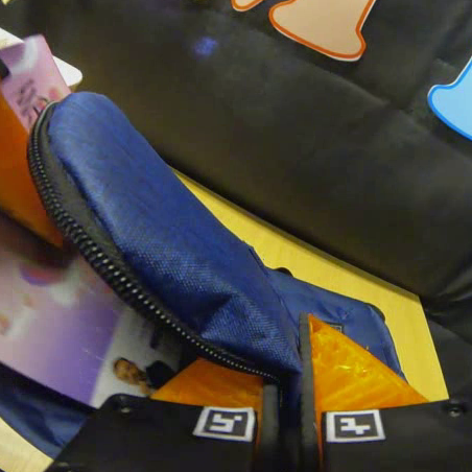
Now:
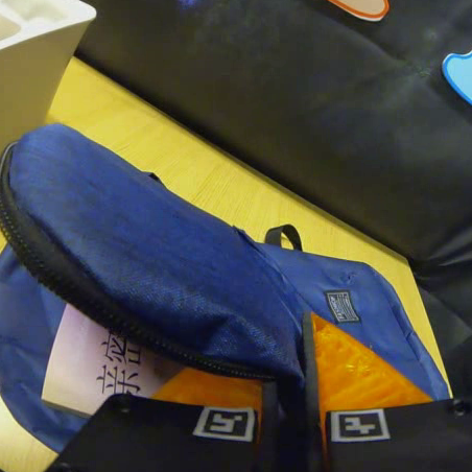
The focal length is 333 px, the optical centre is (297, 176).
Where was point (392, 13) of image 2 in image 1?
[369, 50]
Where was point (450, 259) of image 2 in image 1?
[464, 293]
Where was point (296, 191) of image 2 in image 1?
[299, 237]
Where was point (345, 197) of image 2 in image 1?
[346, 239]
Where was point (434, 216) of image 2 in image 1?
[441, 252]
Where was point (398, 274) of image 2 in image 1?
[405, 311]
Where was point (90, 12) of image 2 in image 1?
[77, 74]
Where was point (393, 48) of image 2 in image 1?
[375, 86]
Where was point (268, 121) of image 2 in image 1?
[263, 169]
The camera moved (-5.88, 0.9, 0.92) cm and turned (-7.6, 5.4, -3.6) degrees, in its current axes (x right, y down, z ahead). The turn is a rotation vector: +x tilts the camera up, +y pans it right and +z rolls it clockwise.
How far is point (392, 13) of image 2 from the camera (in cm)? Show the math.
In image 1: (369, 50)
Lens distortion: too large to triangulate
Estimated depth ≈ 42.4 cm
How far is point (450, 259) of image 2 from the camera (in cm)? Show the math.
In image 1: (464, 293)
Lens distortion: too large to triangulate
Estimated depth ≈ 64.1 cm
